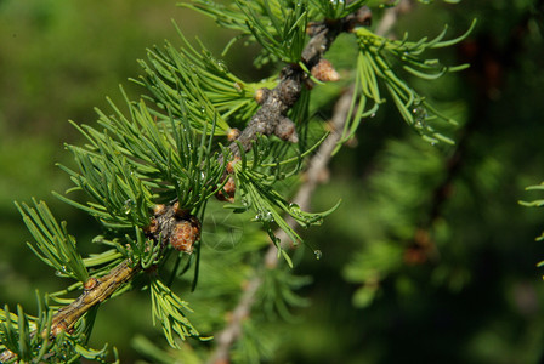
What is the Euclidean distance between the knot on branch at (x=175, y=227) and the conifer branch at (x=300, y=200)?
About 10.3cm.
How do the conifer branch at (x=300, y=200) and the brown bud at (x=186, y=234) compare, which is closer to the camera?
The brown bud.
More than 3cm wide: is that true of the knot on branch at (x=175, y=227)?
No.
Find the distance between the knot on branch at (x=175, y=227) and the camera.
About 19.0cm.
